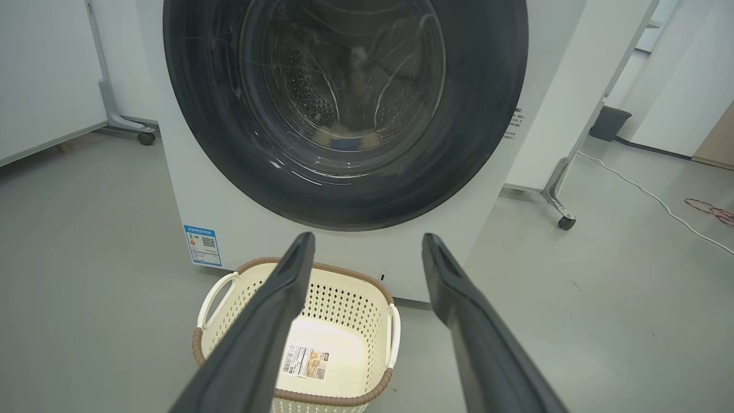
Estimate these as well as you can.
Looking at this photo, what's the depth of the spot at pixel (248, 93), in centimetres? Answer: Close to 42.1 cm.
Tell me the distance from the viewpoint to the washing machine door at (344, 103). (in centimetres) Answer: Its depth is about 45.0 cm.
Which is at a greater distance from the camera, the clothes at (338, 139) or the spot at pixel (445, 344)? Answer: The spot at pixel (445, 344), by depth.
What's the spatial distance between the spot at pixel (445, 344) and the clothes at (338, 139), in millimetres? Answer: About 468 mm.
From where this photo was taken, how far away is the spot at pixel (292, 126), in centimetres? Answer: 46.8 cm.
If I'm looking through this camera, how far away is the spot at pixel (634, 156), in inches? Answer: Estimated at 91.7 in.
